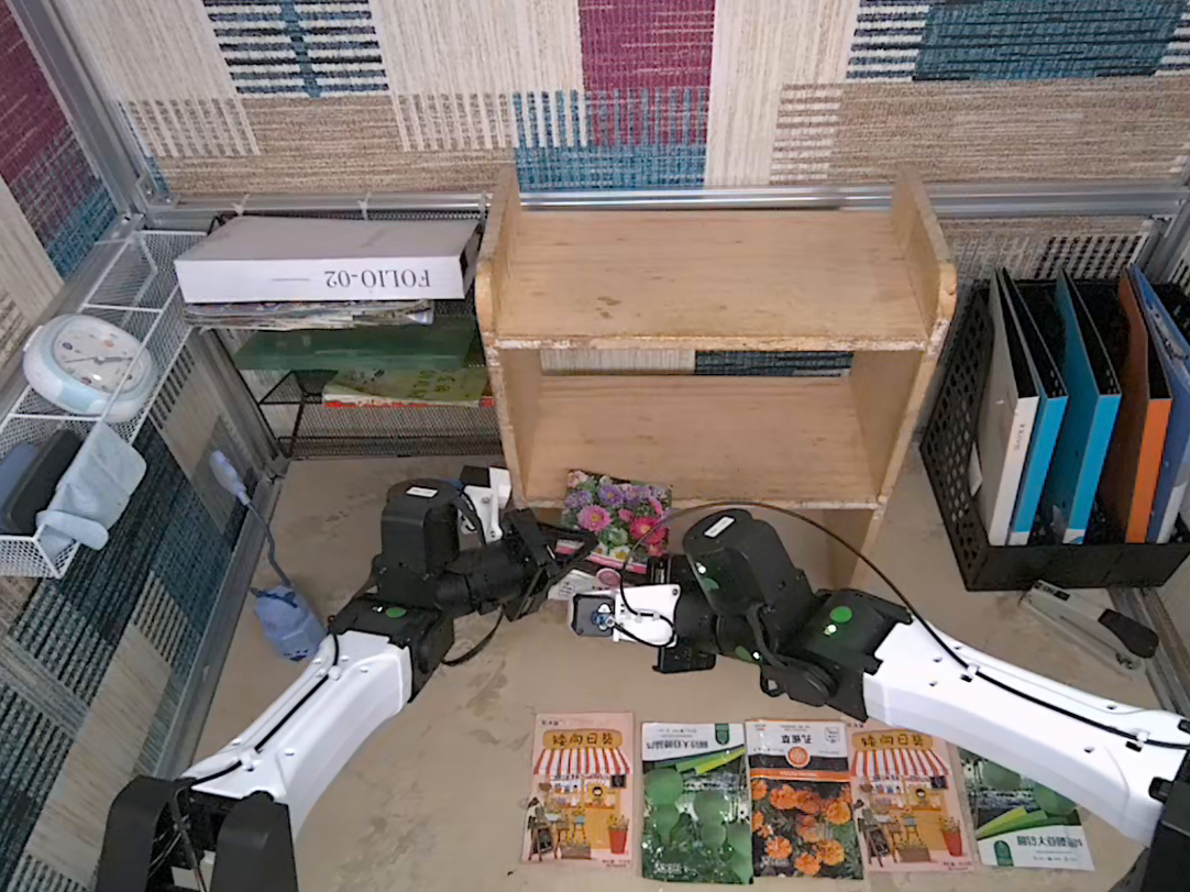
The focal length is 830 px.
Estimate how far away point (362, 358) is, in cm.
95.6
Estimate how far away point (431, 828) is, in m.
0.881
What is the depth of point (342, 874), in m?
0.848
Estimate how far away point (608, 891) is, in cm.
84.5
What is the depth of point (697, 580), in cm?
62.5
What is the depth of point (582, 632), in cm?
65.5
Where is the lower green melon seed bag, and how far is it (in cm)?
(697, 828), 87.4 cm
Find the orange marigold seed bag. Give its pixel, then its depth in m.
(803, 822), 0.876 m
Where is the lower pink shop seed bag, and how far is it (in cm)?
(580, 805), 89.3 cm
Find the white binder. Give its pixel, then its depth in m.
(1009, 426), 0.866 m
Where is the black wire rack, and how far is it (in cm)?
(407, 375), 103.9 cm
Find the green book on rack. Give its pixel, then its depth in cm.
(366, 360), 95.3 cm
